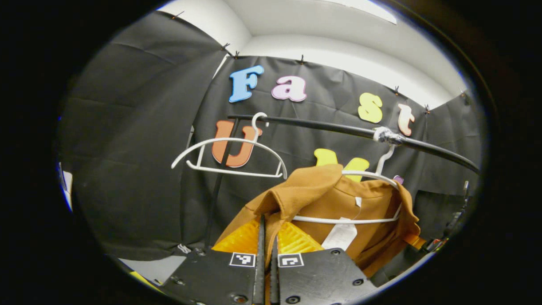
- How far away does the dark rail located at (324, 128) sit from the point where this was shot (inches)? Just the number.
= 9.6
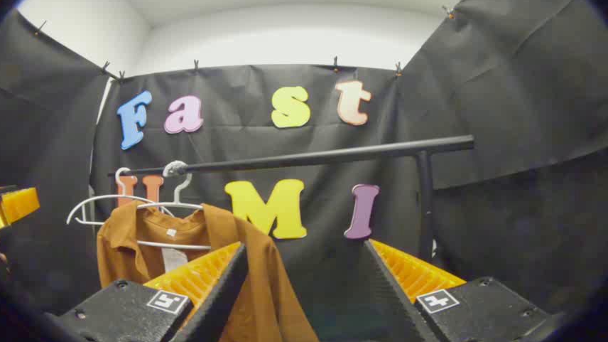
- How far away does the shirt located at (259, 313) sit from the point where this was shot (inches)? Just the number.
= 14.4
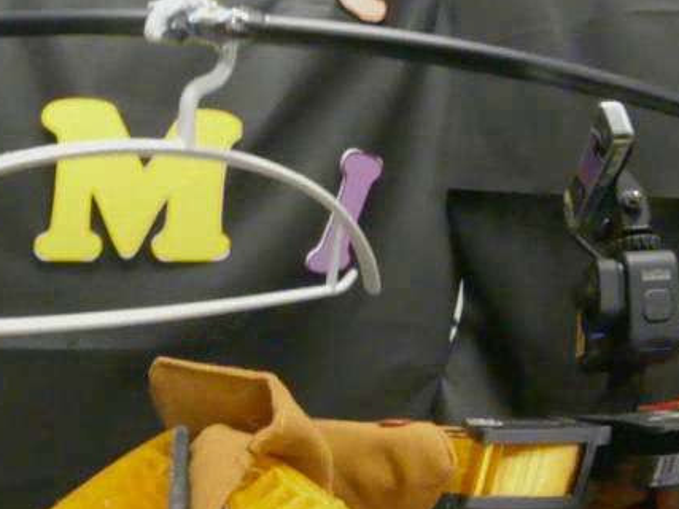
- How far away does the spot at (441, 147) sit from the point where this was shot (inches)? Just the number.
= 37.8
